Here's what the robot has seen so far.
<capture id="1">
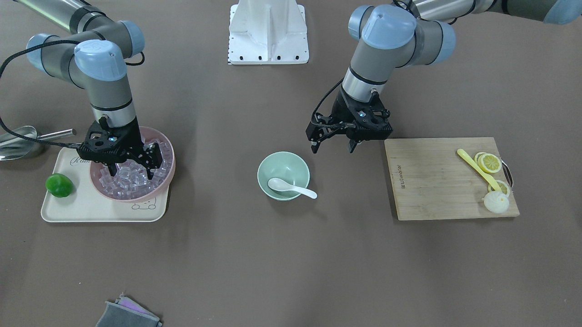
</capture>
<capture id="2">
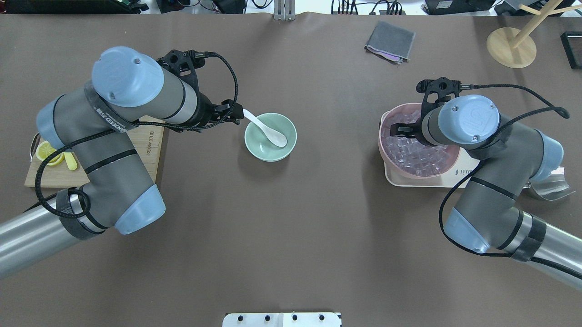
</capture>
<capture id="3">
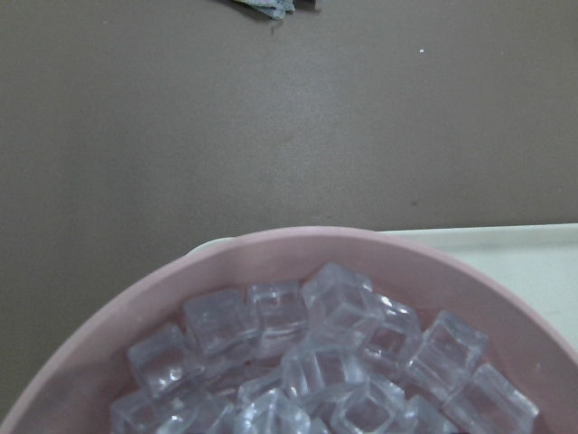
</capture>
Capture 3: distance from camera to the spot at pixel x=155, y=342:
6 in.
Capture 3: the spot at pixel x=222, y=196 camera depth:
10 in.
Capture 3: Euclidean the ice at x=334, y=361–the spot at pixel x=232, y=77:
8 in.
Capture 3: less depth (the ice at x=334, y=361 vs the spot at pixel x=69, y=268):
The ice at x=334, y=361.
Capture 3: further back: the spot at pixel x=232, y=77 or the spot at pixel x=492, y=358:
The spot at pixel x=232, y=77.
